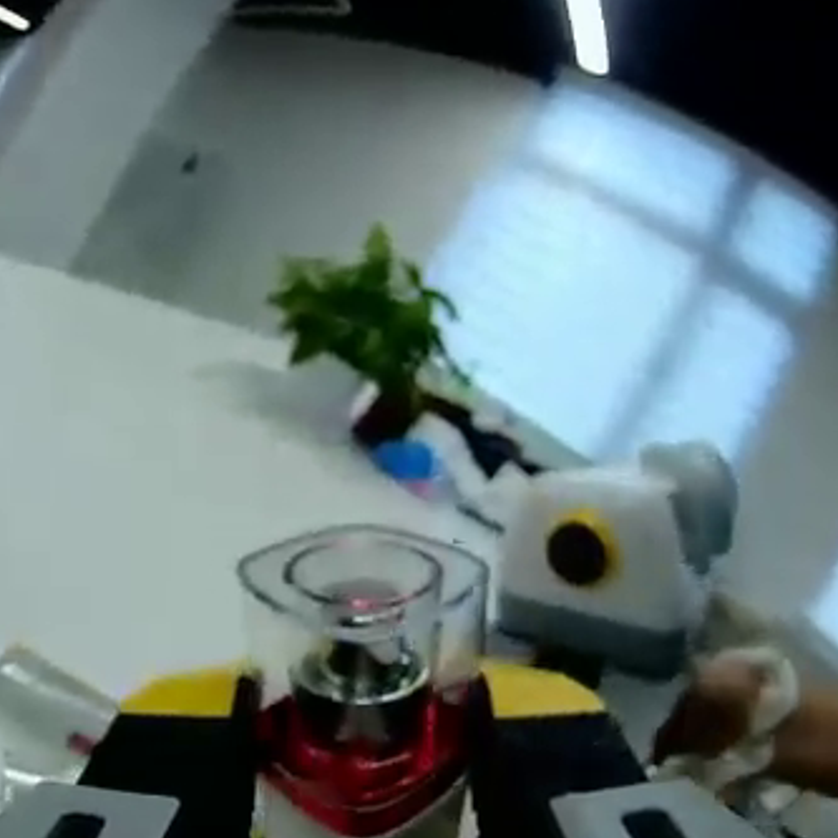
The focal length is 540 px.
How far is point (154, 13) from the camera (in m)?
1.839
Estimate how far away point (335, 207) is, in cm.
243.9
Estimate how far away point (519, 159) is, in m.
2.109
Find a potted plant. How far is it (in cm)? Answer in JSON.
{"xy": [368, 315], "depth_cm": 96.1}
